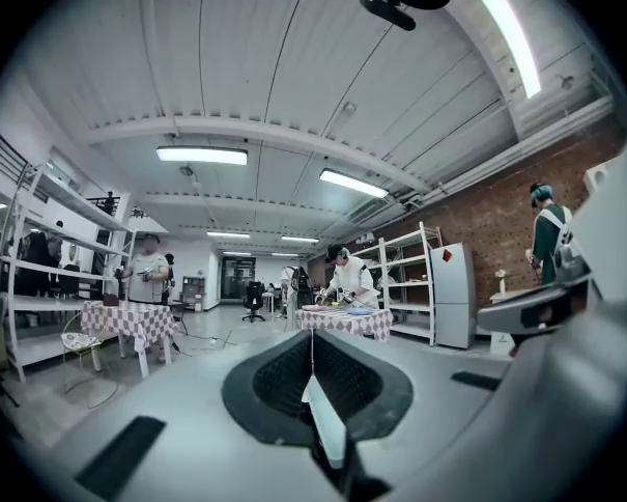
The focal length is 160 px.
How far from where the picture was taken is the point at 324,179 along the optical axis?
2106 mm

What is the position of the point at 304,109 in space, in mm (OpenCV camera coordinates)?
(-95, -1584, 1386)

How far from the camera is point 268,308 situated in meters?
5.711

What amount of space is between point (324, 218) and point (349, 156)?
2106 millimetres

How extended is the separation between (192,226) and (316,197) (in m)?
4.175

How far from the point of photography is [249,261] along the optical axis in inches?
212.25

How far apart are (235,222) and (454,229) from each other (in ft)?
17.284

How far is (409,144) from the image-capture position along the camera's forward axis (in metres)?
1.774

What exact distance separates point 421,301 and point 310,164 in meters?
3.374

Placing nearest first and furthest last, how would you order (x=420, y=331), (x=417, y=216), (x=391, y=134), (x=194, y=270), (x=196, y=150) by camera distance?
(x=196, y=150) < (x=391, y=134) < (x=420, y=331) < (x=417, y=216) < (x=194, y=270)

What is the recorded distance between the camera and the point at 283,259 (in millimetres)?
5662

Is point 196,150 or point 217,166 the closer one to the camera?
point 196,150

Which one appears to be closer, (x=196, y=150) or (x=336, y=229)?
(x=196, y=150)

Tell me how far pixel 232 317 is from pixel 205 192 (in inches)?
143.75

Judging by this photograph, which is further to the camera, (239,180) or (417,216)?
(417,216)

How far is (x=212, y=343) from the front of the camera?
86.31 inches

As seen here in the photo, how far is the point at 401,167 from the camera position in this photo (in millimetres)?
2269

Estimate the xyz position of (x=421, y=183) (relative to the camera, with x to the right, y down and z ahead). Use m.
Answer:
(2.056, -1.291, 2.503)

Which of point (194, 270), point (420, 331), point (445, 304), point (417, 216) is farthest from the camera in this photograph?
point (194, 270)

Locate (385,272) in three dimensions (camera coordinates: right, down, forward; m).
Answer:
(1.487, 0.442, 3.074)

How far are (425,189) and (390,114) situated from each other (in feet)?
5.776

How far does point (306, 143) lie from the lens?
5.513 feet

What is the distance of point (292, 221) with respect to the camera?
436.4cm
